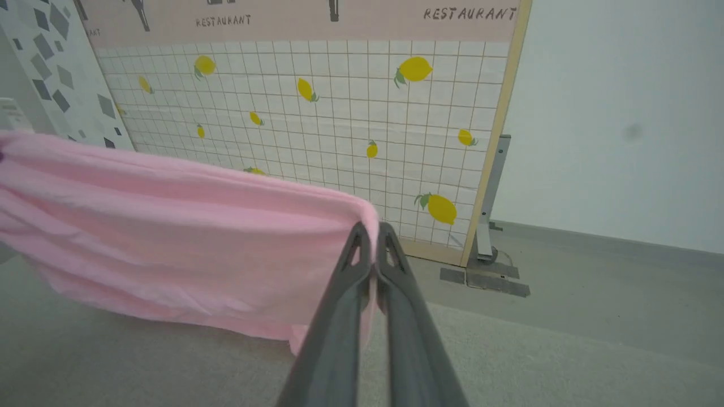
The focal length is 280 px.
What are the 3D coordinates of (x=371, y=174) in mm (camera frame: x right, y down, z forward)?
(29, -77, 782)

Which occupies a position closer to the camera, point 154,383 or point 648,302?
point 154,383

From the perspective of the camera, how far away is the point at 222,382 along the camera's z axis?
0.829 feet

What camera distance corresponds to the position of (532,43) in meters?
0.648

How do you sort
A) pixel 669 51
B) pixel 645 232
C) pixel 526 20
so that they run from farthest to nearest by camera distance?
pixel 645 232, pixel 669 51, pixel 526 20

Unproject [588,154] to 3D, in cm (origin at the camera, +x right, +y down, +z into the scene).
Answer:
(60.4, -12.8, 73.0)

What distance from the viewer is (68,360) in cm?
26.9

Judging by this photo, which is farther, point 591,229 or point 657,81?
point 591,229

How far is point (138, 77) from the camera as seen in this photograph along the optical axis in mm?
872

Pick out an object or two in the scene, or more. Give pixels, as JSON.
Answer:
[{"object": "garment", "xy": [170, 238]}]

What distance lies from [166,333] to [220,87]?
0.715m

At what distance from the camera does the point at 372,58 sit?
628 millimetres

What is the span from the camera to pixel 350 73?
660mm

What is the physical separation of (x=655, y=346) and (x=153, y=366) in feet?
3.080

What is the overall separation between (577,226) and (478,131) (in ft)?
1.649

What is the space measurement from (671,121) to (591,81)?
8.44 inches

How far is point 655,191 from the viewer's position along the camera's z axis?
2.362ft

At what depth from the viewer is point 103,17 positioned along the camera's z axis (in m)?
0.794
